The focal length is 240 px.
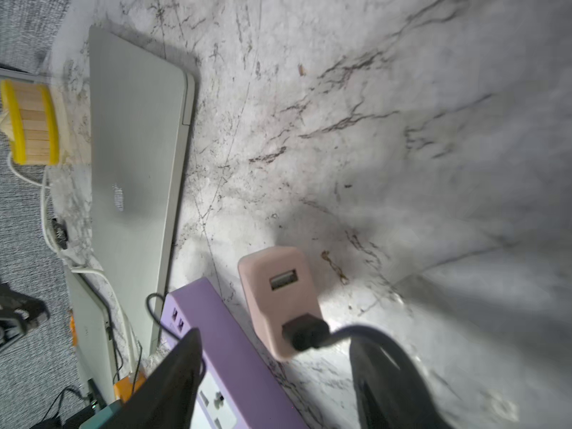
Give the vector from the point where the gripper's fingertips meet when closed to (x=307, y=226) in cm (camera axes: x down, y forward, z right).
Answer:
(-4.2, 3.6, 1.5)

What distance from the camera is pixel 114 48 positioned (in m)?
0.22

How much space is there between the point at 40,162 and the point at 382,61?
69.9cm

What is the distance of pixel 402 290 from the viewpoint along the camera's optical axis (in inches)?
4.23

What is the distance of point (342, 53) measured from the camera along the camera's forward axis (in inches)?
4.20

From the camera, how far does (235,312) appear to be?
0.19m

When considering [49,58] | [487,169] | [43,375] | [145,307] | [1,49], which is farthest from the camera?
[43,375]

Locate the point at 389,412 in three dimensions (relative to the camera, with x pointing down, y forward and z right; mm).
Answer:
(49, 67, 28)

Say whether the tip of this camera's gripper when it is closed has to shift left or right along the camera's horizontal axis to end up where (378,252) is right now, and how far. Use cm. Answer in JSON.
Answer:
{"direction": "right", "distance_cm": 4.5}

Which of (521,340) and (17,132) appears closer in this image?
(521,340)

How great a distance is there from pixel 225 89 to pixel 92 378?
727 millimetres

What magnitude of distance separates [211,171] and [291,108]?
0.264 feet

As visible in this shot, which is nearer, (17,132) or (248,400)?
(248,400)

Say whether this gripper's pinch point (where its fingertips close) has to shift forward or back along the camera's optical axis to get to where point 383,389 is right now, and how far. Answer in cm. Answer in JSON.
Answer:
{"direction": "back", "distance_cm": 2.7}

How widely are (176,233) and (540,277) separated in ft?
0.77

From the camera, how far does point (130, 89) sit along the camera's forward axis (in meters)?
0.21

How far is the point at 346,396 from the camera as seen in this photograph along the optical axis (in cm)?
13.3

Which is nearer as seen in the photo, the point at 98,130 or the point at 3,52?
the point at 98,130

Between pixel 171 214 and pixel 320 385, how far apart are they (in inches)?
6.43

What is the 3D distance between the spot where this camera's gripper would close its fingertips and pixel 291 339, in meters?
0.007

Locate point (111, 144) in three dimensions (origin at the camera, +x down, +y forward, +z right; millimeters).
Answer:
(-73, 261, -197)

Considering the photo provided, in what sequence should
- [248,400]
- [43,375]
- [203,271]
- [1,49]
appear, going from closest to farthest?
[248,400] → [203,271] → [1,49] → [43,375]

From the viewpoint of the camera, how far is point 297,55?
11.9 centimetres

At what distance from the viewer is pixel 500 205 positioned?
0.08 m

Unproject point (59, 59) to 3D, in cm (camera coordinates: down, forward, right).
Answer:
(-25.0, 39.1, -39.0)

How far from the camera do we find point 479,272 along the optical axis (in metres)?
0.09

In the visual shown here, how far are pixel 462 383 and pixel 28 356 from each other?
107.6 centimetres
